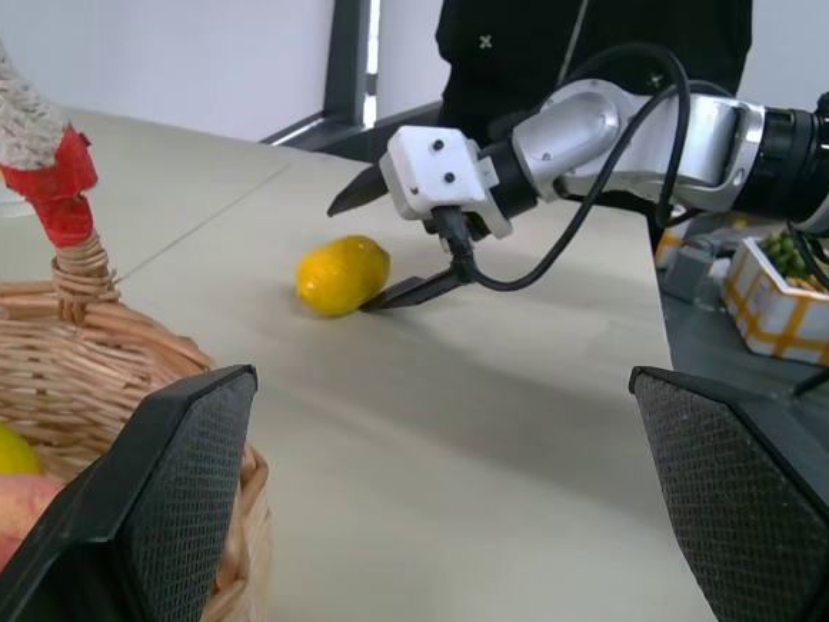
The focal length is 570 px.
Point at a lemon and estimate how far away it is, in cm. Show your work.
Position in the image: (343, 276)
Opposite edges: (298, 298), (387, 253)
Span in pixels = √((387 − 298)² + (298 − 253)²) = 100 px
True span ≈ 6.9 cm
Distance = focal length × true span ÷ span in pixels = 570 × 6.9 ÷ 100 = 39.3 cm
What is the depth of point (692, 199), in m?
0.317
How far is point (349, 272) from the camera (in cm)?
37.1
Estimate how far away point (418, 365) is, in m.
0.349
